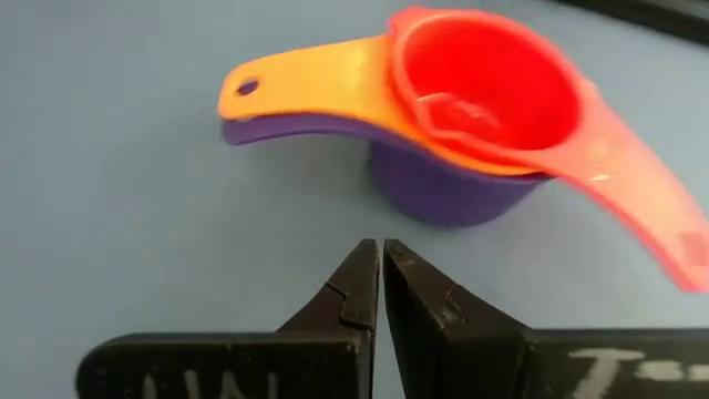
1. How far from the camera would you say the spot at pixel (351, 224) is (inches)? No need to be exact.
approximately 7 inches
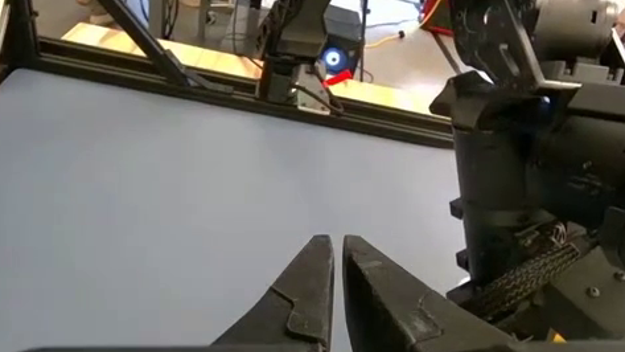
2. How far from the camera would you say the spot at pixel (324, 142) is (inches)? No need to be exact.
approximately 25 inches
